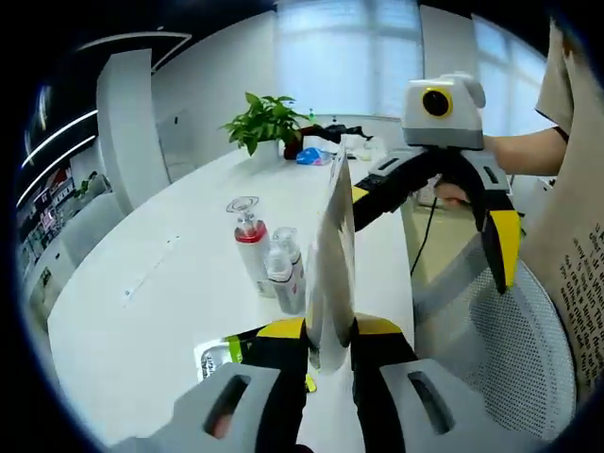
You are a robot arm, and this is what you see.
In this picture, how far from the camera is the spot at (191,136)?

2.153m

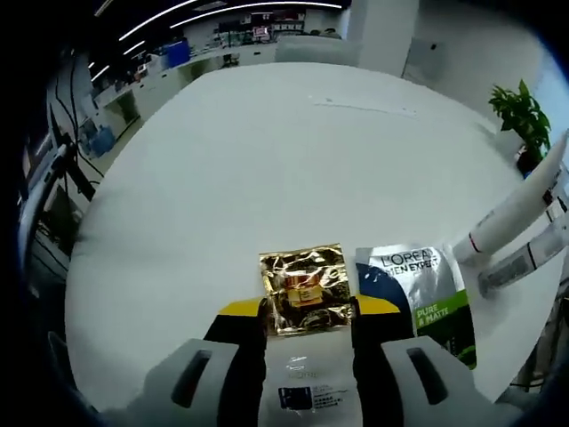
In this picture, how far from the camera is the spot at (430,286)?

0.135m

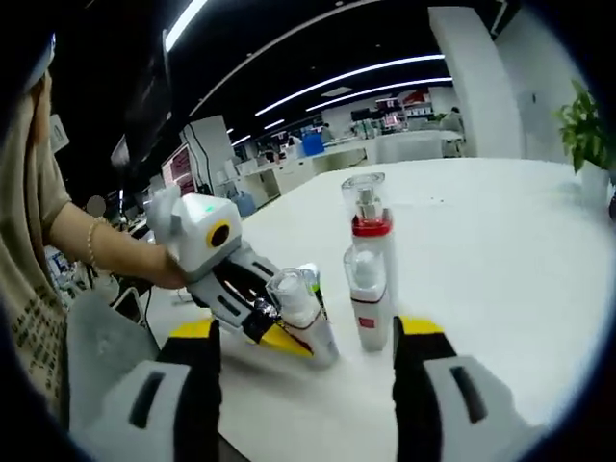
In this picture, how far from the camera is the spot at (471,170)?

0.547m

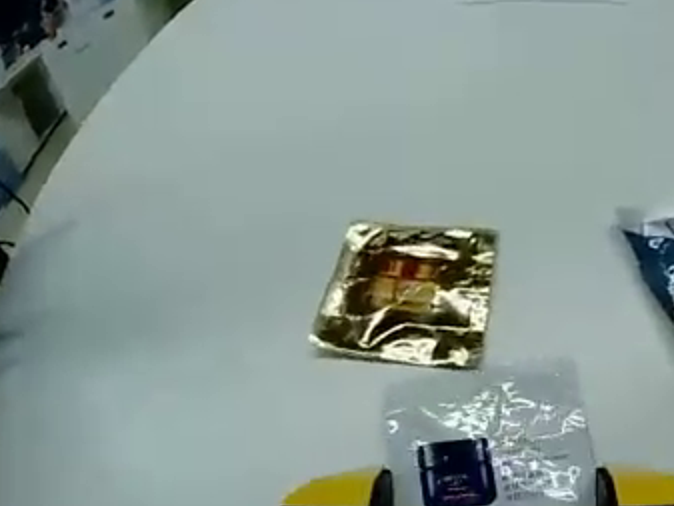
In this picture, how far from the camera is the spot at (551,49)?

0.264m

